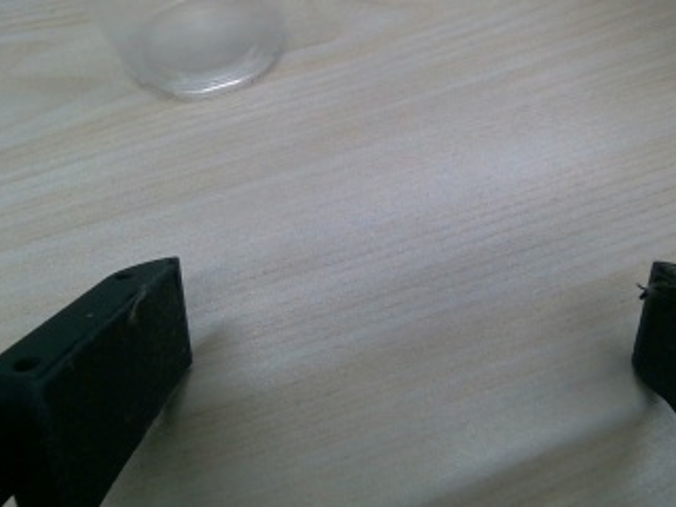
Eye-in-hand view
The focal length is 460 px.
<question>Need depth of pixel (366, 113) from the camera.</question>
<answer>0.127 m</answer>
<question>Please give distance of pixel (613, 47) from pixel (412, 320).</question>
<answer>0.108 m</answer>
<question>If I'm looking through this camera, how far away is pixel (613, 47)?</question>
<answer>0.132 m</answer>
<question>What distance separates pixel (347, 368) from the camera?</question>
<answer>0.095 m</answer>
<question>depth check: pixel (520, 474) vs pixel (442, 47), which is farther</question>
<answer>pixel (442, 47)</answer>
<question>Work out how far pixel (125, 472) is from the camera's viewpoint.</question>
<answer>0.085 m</answer>
